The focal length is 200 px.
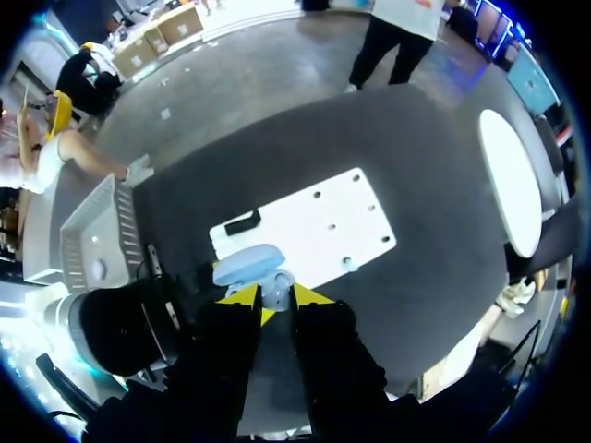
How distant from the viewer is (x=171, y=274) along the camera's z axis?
12.51 inches

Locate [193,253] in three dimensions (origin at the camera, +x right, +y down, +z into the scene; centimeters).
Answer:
(-16.4, 6.9, 32.4)

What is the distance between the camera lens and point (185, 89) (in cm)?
140.0

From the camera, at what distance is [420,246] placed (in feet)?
0.973

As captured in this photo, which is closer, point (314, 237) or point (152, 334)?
point (152, 334)

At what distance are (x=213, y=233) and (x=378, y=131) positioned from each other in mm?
383

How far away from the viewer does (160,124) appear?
1327mm

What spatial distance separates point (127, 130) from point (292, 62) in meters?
1.738

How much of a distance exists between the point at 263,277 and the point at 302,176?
24.9 cm

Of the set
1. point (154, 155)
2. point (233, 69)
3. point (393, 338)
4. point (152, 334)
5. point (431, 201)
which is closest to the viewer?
point (152, 334)

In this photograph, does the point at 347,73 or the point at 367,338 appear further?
the point at 347,73

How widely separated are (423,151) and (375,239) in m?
0.238

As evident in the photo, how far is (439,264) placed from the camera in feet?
0.933

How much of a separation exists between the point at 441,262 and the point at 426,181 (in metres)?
0.168

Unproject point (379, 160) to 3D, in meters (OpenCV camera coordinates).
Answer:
(0.187, -0.108, 0.338)

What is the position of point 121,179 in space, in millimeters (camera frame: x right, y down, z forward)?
(-884, -196, 779)

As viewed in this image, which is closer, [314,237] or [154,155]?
[314,237]

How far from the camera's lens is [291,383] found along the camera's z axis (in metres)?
0.259

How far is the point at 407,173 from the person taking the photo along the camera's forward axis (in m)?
0.327

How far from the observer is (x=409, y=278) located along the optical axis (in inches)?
11.32

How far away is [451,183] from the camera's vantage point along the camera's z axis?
0.312 meters

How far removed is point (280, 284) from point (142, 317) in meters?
0.124

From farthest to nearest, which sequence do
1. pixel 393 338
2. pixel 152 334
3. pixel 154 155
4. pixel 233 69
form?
pixel 233 69, pixel 154 155, pixel 393 338, pixel 152 334
